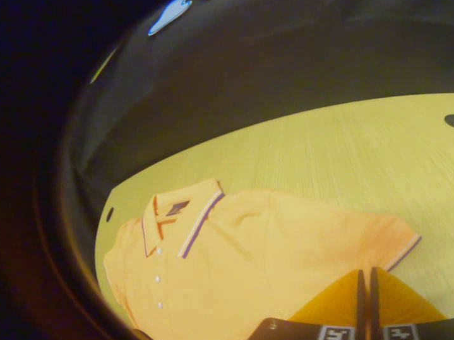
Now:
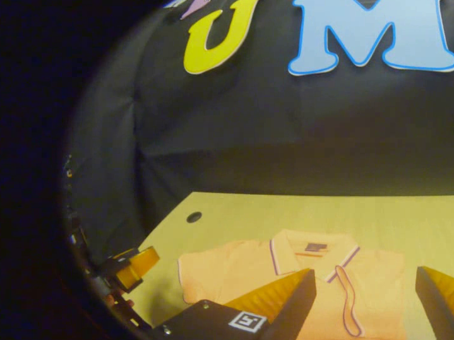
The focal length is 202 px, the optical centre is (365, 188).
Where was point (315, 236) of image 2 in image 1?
[180, 192]
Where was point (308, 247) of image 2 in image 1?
[171, 210]
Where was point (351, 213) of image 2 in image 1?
[224, 151]
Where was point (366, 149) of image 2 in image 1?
[226, 65]
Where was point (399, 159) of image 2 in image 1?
[272, 63]
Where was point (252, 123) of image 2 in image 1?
[128, 93]
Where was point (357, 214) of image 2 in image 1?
[230, 151]
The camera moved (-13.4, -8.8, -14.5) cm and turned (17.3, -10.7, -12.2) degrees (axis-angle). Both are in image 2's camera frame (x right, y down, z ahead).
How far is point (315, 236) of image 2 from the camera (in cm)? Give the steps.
Same point in image 1: (180, 192)
Lens distortion: too large to triangulate
Depth ≈ 38.9 cm
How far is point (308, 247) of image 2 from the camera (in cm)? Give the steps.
Same point in image 1: (171, 210)
Lens distortion: too large to triangulate
Depth ≈ 36.0 cm
